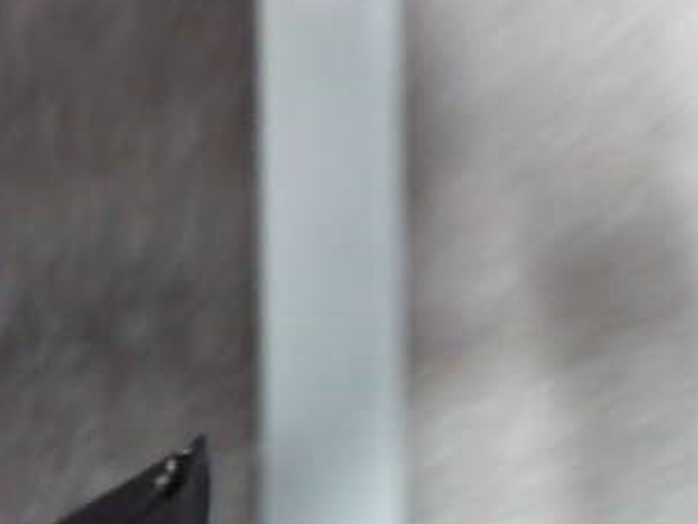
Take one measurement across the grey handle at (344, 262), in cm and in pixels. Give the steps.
True size ≈ 2.2 cm
Opposite edges: (260, 262), (402, 262)
Size in pixels = 402 − 260 = 142 px
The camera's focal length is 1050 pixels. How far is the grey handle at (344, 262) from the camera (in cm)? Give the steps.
Distance from the camera = focal length × true size / size in pixels = 1050 × 2.2 / 142 = 16.3 cm
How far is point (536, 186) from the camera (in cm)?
17.3
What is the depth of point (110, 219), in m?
0.15
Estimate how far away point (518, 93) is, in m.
0.17
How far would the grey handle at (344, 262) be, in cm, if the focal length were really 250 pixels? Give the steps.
Distance from the camera = focal length × true size / size in pixels = 250 × 2.2 / 142 = 3.9 cm
